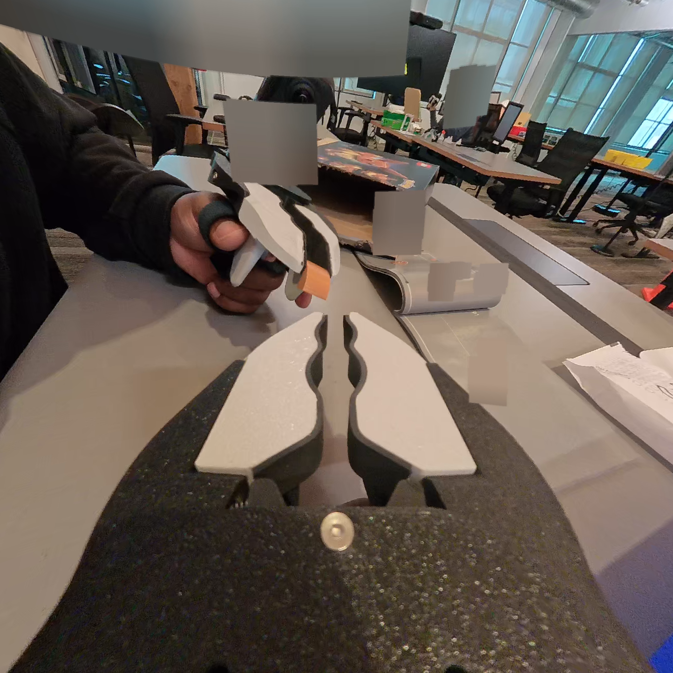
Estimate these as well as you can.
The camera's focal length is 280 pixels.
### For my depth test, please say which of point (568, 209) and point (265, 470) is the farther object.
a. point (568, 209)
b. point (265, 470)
a.

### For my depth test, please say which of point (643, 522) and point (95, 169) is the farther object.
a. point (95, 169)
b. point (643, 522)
a.

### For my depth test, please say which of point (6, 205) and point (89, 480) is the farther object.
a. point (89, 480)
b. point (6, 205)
b.

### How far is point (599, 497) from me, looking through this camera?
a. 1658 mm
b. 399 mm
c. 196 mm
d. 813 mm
c.

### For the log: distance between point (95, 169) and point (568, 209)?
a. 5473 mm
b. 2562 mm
a.

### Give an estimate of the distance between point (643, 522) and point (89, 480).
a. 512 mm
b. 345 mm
b.

